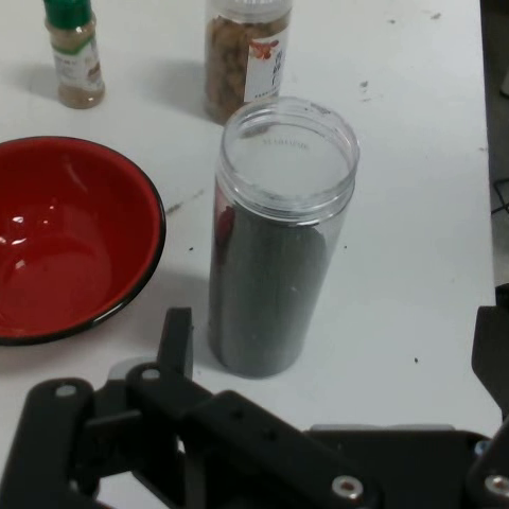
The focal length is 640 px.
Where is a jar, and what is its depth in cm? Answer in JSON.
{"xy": [245, 47], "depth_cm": 46.8}
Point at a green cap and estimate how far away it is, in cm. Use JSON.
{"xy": [66, 15], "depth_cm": 46.7}
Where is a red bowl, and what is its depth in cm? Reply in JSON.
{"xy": [35, 238], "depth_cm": 45.0}
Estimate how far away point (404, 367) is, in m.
0.417
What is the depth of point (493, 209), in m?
1.182
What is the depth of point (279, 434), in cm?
10.7
